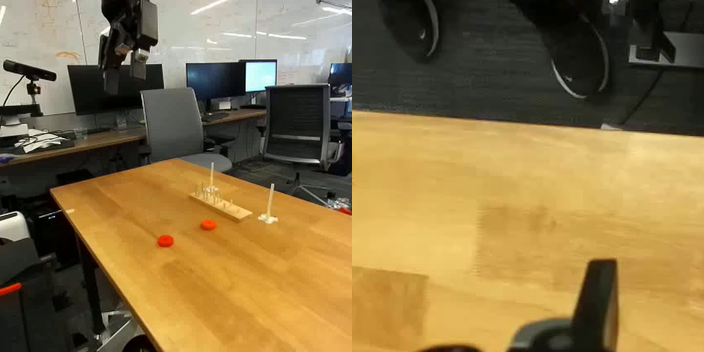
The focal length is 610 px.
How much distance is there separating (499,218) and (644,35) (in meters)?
0.210

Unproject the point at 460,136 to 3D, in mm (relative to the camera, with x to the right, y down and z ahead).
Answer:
(-58, -36, 591)

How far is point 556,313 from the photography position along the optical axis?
556 mm

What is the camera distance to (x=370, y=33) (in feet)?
5.231

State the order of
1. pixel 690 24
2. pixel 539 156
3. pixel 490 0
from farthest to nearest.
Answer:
pixel 490 0 > pixel 690 24 > pixel 539 156

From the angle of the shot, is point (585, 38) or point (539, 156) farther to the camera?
point (585, 38)

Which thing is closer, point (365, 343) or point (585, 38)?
point (365, 343)

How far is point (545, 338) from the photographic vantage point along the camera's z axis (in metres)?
0.116

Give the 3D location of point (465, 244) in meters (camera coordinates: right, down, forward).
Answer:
(-0.055, 0.064, 0.591)

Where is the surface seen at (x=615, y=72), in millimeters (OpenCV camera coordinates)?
(189, -224, 1336)

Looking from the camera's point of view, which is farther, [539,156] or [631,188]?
[539,156]

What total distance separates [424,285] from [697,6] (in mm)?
880

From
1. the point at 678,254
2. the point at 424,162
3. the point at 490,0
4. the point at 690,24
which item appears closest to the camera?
the point at 678,254

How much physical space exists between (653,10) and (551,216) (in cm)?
20.3

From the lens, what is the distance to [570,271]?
550mm

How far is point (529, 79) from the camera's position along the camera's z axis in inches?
55.91

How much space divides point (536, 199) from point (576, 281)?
8.2 centimetres

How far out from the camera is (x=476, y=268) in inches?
23.14

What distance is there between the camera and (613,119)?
4.386ft

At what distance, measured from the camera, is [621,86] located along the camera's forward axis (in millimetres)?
1329

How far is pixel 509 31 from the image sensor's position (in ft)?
4.735

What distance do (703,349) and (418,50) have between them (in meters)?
1.141

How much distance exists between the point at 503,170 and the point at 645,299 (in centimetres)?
17.3
